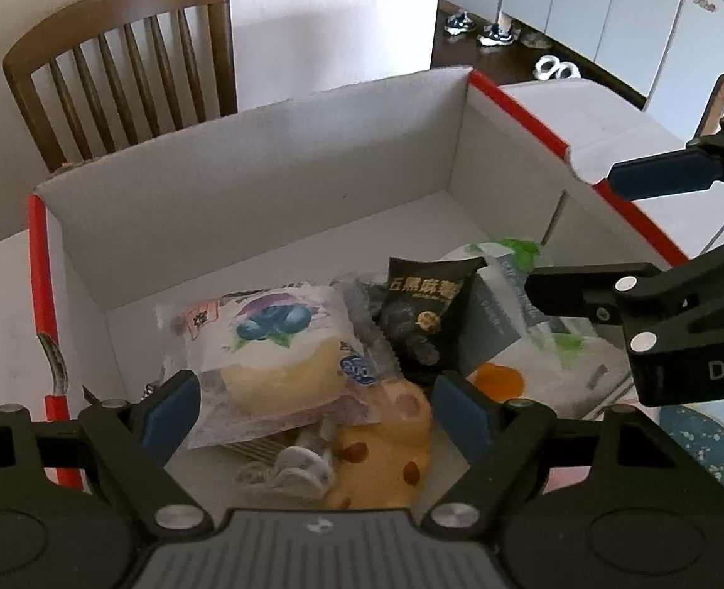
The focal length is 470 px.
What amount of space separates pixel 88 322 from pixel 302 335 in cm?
12.6

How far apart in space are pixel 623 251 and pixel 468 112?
14.2 cm

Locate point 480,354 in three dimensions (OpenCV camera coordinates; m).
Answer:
(0.059, 0.030, 0.227)

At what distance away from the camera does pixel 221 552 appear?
52mm

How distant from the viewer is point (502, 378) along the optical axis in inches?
8.50

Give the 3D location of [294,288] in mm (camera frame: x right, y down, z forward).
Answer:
(-30, -2, 210)

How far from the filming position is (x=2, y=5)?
542mm

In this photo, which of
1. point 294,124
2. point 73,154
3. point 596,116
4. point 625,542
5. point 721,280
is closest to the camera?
point 625,542

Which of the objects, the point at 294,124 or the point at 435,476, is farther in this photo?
the point at 294,124

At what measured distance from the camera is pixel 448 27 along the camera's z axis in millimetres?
2330

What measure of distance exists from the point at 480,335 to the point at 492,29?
2.61 m

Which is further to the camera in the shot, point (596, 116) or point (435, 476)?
point (596, 116)

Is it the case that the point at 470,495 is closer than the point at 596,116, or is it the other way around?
the point at 470,495

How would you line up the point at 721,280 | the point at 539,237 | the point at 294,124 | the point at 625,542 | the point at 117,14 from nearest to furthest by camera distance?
the point at 625,542
the point at 721,280
the point at 294,124
the point at 539,237
the point at 117,14

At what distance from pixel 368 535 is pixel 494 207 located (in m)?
0.29

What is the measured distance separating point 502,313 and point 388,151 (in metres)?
0.14

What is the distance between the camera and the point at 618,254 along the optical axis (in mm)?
231

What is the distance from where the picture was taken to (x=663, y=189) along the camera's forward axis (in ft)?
0.58

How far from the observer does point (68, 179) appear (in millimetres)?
197

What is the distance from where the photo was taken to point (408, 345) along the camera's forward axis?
0.22m

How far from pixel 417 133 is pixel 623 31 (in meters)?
2.11

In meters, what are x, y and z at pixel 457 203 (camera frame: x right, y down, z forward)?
(0.075, -0.069, 0.355)

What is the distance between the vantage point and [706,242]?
362mm
